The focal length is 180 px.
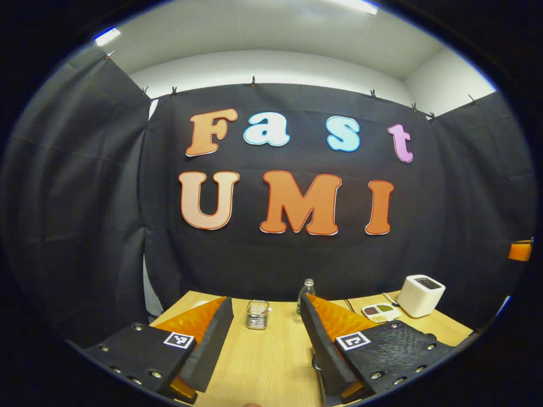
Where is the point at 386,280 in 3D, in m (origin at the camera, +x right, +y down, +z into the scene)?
(0.633, 0.469, 0.761)

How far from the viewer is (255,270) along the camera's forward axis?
0.809 m

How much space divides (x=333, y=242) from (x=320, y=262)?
0.411 ft

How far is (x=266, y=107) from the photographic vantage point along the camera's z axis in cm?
83.9

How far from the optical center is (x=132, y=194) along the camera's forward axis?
73.9 cm

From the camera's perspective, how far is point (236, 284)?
31.74 inches

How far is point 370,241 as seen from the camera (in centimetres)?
78.0

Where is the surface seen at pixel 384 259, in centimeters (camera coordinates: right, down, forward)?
(59.3, 32.4, 77.1)

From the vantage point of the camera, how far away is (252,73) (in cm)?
86.2

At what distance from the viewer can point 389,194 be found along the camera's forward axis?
77.1 centimetres

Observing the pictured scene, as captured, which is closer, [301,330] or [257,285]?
[301,330]

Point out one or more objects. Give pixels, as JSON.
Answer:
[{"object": "clear bottle", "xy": [306, 289]}, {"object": "wooden table", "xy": [265, 362]}, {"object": "white appliance", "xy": [421, 295]}, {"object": "wire basket", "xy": [256, 314]}]

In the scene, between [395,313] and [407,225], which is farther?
[407,225]

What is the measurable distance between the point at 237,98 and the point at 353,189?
821mm

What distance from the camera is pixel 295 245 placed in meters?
0.805

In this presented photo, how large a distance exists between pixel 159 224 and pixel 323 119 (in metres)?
1.045

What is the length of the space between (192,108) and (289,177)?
0.719 m
